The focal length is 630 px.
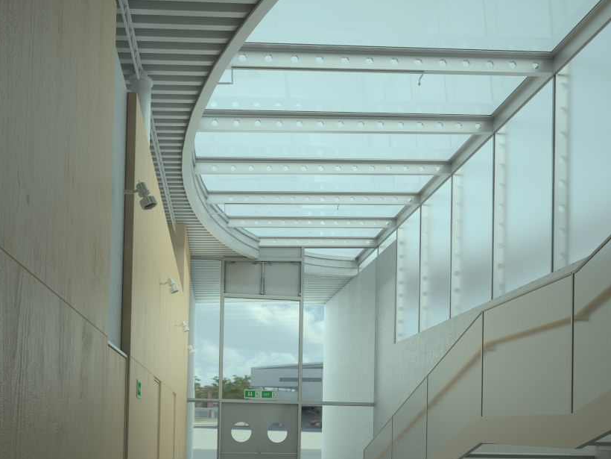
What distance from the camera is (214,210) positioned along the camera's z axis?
45.1 feet

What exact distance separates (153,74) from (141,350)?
11.0 ft

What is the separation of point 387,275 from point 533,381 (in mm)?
10593

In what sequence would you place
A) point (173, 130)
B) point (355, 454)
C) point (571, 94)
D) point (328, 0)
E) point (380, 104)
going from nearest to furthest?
point (328, 0) → point (571, 94) → point (173, 130) → point (380, 104) → point (355, 454)

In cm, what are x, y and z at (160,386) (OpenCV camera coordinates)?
(-179, 188, 759)

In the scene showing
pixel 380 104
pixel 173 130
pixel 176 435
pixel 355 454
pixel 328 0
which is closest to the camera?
pixel 328 0

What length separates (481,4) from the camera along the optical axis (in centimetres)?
766

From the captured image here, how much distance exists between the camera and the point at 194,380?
15167mm

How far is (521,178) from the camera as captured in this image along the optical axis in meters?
9.21

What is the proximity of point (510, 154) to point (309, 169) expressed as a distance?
11.2ft

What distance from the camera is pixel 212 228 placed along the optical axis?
13.4 meters

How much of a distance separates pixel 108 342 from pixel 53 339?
4.83ft

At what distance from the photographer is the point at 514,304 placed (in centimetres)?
541

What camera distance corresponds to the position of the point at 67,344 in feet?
9.15

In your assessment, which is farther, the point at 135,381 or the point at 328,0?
the point at 328,0

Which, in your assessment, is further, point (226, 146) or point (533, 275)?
point (226, 146)

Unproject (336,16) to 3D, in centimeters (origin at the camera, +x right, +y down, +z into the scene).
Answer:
(33, -217, 772)

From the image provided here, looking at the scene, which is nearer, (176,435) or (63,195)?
(63,195)

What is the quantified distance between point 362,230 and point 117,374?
1218cm

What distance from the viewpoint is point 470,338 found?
6.24 meters

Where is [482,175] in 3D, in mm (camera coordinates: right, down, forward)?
(2767, -784, 10569)

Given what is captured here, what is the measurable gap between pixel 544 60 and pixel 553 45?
232 mm

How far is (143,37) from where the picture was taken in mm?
6932
